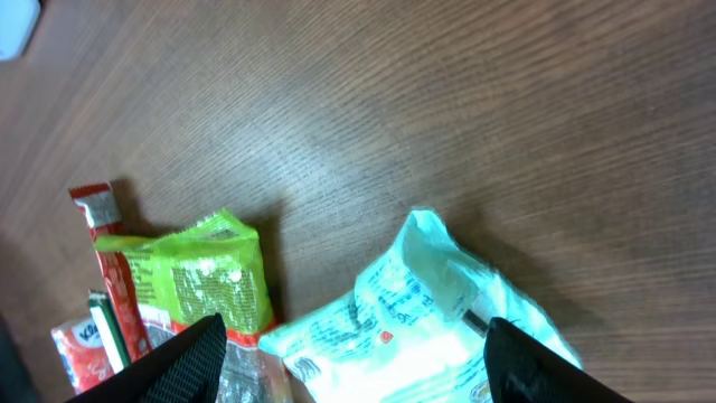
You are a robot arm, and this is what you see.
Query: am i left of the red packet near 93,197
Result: no
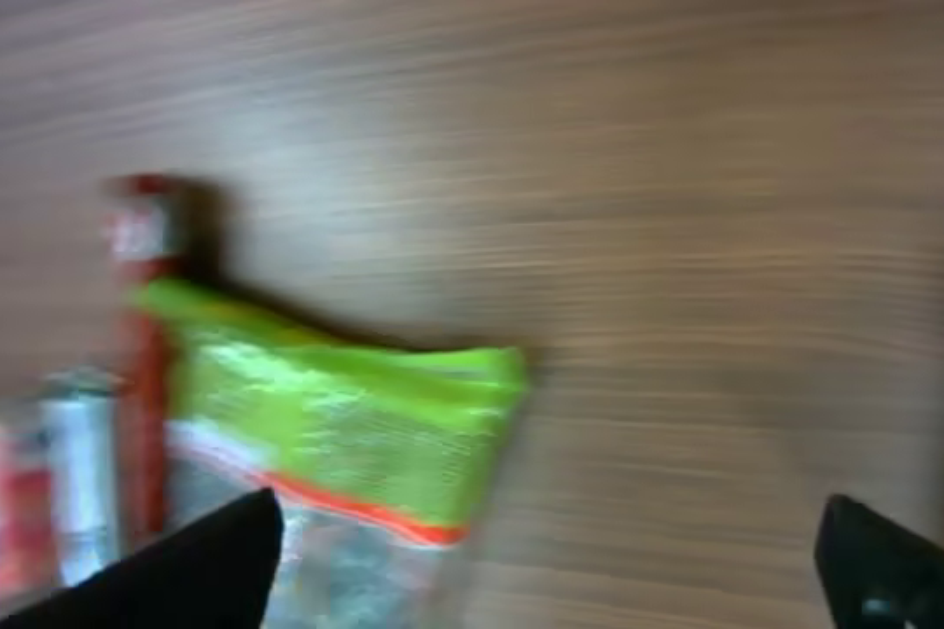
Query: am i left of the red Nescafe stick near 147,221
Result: no
